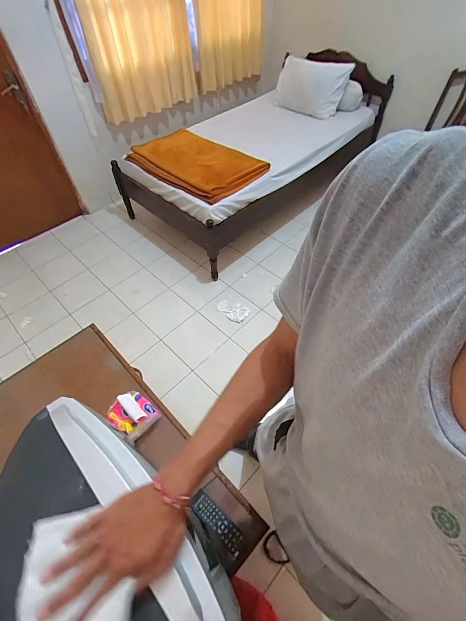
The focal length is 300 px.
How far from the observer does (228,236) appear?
6.278ft

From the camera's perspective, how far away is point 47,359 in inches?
36.88

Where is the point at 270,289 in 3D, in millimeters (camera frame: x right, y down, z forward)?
(245, -137, 1967)

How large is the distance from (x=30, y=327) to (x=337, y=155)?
244.3cm

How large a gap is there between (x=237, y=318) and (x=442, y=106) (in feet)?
6.88

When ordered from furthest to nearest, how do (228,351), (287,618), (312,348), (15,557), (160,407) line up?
1. (228,351)
2. (287,618)
3. (160,407)
4. (15,557)
5. (312,348)

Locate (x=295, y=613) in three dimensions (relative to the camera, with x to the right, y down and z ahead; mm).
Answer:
(221, 1078, 1058)

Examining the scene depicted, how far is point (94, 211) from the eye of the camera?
2.59 meters

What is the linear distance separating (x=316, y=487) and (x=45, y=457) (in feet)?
1.33

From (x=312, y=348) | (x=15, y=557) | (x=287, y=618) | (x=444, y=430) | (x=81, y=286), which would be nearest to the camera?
(x=444, y=430)

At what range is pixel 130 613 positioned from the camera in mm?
333

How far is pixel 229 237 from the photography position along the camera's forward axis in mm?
1930

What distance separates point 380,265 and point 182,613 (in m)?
0.45

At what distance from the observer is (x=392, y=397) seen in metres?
0.22

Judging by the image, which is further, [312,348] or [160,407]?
[160,407]

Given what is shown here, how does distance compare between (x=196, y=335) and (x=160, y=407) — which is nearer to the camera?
(x=160, y=407)

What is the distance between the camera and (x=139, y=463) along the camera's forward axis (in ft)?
1.56

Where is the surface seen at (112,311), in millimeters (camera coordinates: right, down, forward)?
(-764, 7, 1892)

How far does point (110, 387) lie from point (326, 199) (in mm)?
870

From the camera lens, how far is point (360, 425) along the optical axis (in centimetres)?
24.9

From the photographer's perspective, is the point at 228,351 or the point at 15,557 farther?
the point at 228,351

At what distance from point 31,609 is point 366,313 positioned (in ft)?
1.66

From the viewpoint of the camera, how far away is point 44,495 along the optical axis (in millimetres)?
438
